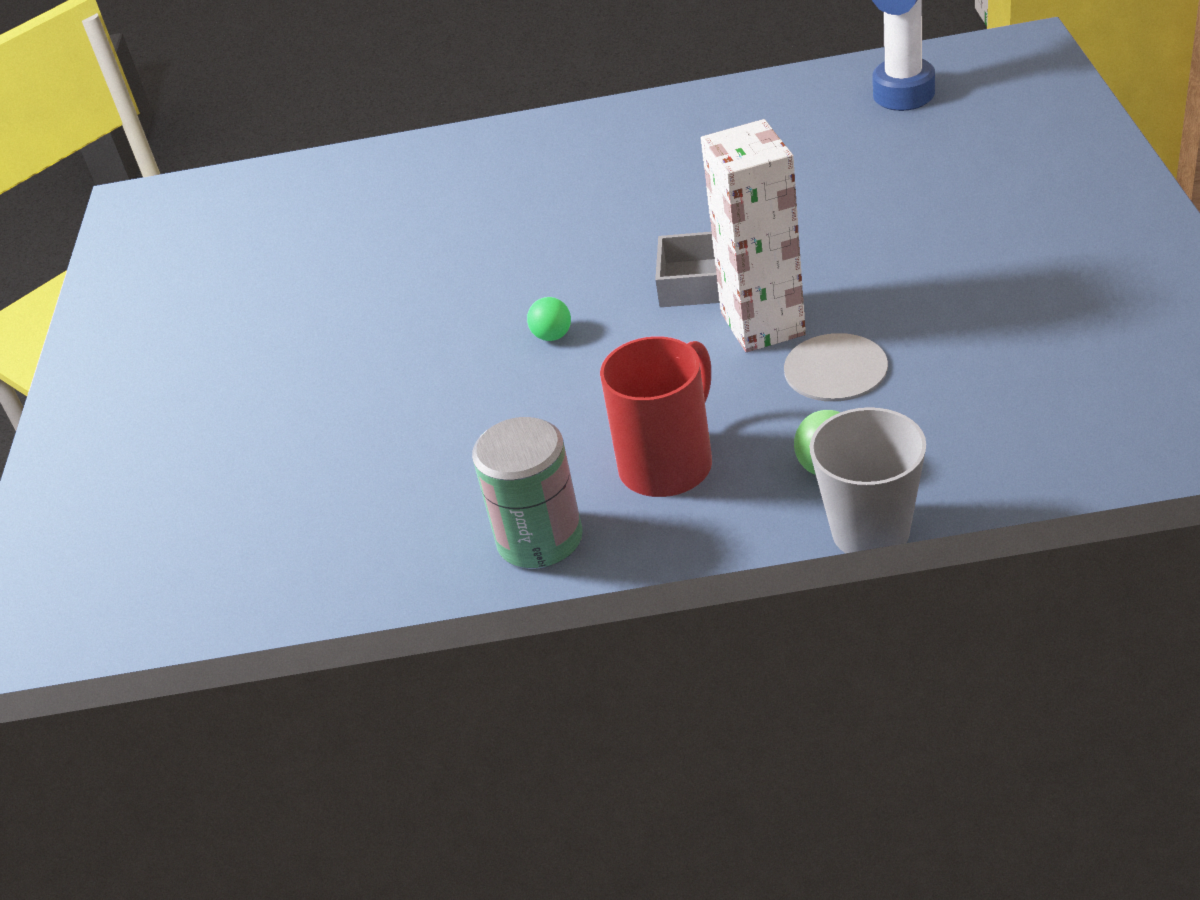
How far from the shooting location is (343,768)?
806 millimetres

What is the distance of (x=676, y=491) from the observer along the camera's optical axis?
1.290m

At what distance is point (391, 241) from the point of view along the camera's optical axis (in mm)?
1657

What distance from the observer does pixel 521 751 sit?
2.658ft

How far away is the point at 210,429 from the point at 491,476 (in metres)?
0.399

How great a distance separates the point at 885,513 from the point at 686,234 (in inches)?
18.52

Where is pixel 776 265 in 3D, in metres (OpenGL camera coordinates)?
(0.160, 0.168, -1.368)

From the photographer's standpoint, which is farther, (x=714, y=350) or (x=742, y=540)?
(x=714, y=350)

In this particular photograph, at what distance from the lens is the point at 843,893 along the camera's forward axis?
930 millimetres

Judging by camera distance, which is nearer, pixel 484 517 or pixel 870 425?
pixel 870 425

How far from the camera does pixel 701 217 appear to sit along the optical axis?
160.4 centimetres

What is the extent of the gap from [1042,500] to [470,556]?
0.475 metres

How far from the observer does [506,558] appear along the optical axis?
49.33 inches

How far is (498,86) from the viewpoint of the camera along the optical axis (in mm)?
3696

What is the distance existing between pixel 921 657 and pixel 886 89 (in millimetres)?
1051

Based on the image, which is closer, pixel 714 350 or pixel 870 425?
pixel 870 425

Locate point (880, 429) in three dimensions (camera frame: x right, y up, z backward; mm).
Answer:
(224, 16, -1201)
